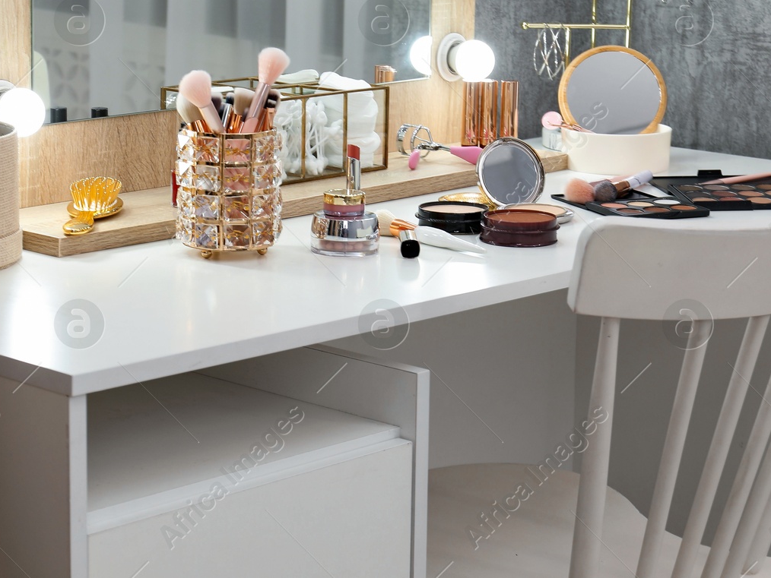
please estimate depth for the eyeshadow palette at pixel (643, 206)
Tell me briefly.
Depth: 1.72 meters.
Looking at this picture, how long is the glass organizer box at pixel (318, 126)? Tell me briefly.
It's 0.23 meters long.
